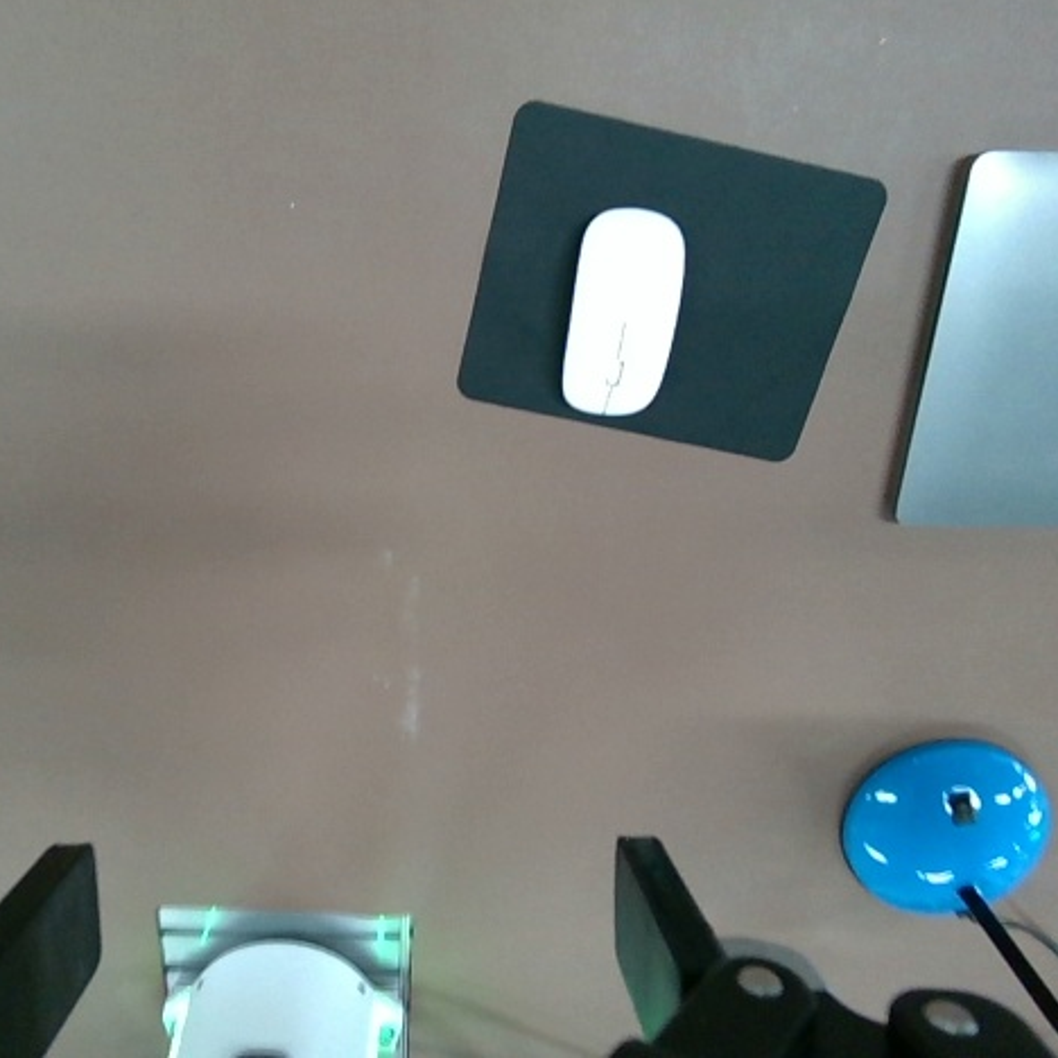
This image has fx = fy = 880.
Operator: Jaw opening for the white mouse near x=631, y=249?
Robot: That'd be about 5.8 cm.
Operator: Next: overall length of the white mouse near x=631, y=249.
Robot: It measures roughly 11.1 cm.
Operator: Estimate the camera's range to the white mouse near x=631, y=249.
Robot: It's 46.3 cm away.
